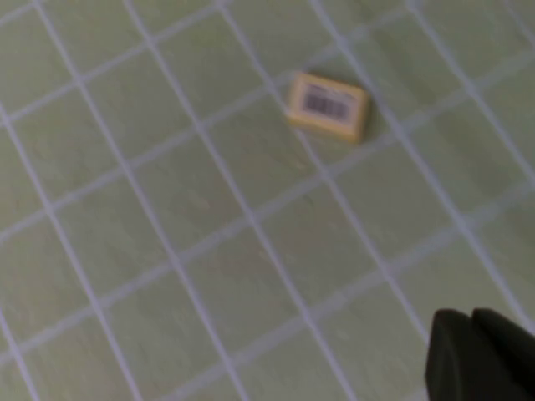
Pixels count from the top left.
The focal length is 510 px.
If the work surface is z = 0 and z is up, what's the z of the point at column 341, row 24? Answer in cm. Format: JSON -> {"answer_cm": 0.0}
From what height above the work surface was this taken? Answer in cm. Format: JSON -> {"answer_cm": 23.5}
